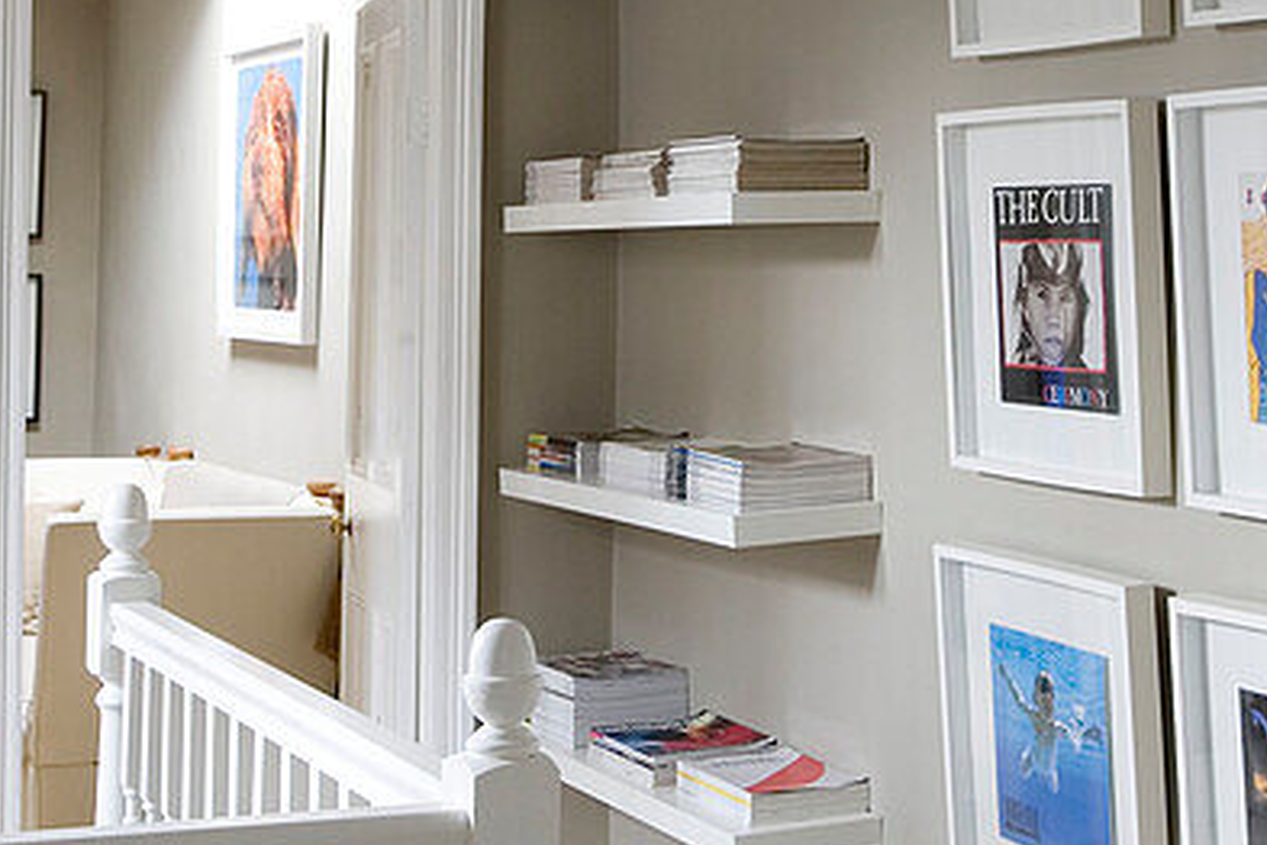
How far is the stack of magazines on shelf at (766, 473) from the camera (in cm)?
399.4
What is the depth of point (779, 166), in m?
4.000
